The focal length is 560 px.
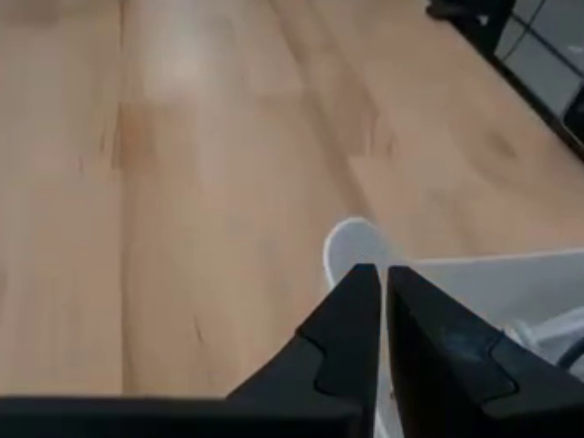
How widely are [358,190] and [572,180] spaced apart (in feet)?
0.57

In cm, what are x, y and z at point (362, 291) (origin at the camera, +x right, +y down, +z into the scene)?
(1.2, 1.2, 9.1)

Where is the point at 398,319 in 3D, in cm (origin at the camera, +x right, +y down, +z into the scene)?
(1.8, 1.7, 9.3)

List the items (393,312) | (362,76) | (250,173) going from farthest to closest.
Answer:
1. (362,76)
2. (250,173)
3. (393,312)

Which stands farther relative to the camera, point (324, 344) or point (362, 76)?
point (362, 76)

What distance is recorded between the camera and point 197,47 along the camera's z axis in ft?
1.44

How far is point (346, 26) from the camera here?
52.6 centimetres

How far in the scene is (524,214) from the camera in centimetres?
34.9

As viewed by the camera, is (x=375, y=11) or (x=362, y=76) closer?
(x=362, y=76)

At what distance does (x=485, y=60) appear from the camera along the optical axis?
0.53 metres

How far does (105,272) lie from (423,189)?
0.20m

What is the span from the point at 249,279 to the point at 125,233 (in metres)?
0.07

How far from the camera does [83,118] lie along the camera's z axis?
34.2cm

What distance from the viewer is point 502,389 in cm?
6.0

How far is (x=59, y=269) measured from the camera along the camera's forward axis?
10.08 inches

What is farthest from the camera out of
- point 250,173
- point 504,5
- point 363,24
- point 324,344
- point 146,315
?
point 504,5

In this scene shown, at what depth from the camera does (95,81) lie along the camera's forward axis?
0.38m

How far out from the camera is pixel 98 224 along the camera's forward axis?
0.916 ft

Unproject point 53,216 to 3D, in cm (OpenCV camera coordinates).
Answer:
(-11.5, -0.2, 27.9)

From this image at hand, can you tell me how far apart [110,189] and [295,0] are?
0.34 metres

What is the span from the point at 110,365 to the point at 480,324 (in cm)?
18.2

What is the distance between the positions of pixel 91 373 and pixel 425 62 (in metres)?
0.40

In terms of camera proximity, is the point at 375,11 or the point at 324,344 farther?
the point at 375,11
